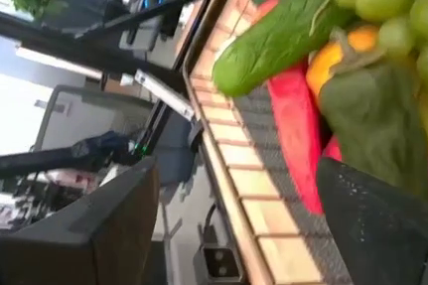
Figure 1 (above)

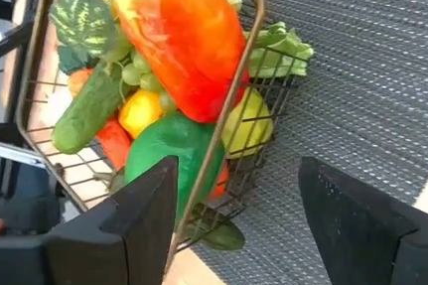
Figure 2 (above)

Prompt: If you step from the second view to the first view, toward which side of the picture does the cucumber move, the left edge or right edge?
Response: right edge

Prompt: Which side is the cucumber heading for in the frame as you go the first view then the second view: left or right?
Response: left

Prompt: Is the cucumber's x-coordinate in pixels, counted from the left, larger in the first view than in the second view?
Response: yes

